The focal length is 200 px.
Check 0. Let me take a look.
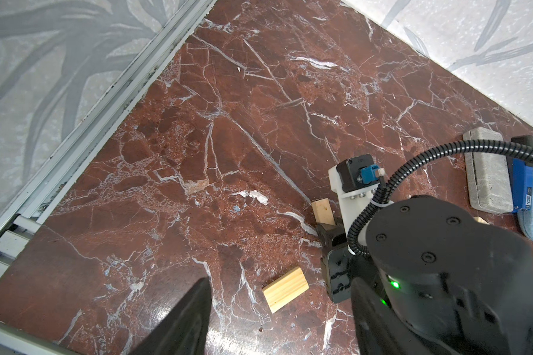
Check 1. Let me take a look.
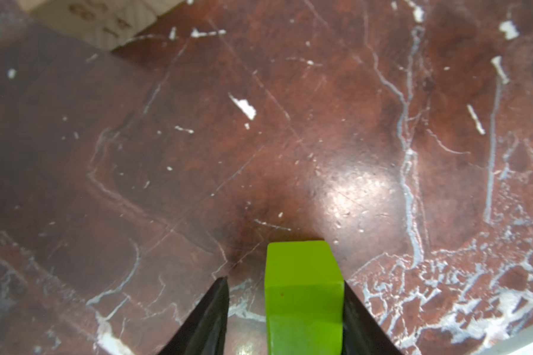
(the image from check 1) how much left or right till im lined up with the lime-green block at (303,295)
right: 0.8 centimetres
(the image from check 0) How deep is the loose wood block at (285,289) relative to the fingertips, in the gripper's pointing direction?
12.1 centimetres
